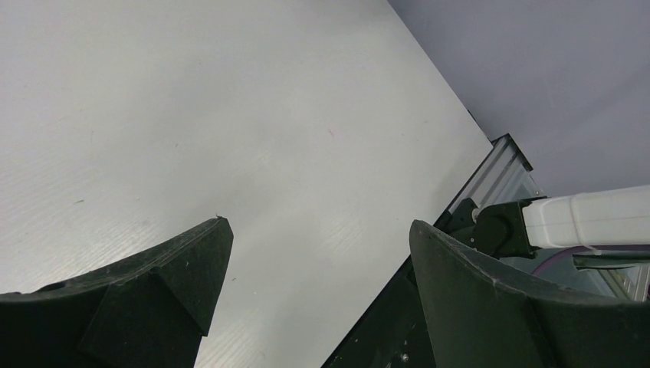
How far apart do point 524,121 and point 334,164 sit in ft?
1.42

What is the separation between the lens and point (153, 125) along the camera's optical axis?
372mm

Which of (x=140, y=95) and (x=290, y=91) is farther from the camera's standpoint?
(x=290, y=91)

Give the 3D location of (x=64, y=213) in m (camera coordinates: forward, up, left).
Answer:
(0.313, -0.024, 0.252)

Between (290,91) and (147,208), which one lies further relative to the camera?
(290,91)

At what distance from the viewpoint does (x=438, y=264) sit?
0.11 meters

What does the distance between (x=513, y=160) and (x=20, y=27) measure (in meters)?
0.78

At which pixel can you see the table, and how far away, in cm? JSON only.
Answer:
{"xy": [231, 116], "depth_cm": 41.9}

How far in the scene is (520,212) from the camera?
1.334 feet

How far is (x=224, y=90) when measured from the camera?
0.42 m

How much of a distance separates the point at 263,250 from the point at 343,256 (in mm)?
108

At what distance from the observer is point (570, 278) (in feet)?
2.16

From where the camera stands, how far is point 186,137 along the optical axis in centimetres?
38.6

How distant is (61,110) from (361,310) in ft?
1.33

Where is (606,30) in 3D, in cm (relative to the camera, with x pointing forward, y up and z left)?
(50.6, 24.2, -42.6)

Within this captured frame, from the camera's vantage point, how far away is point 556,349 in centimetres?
5.4

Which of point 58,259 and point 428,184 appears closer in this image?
point 58,259

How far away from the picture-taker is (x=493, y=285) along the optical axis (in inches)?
2.98
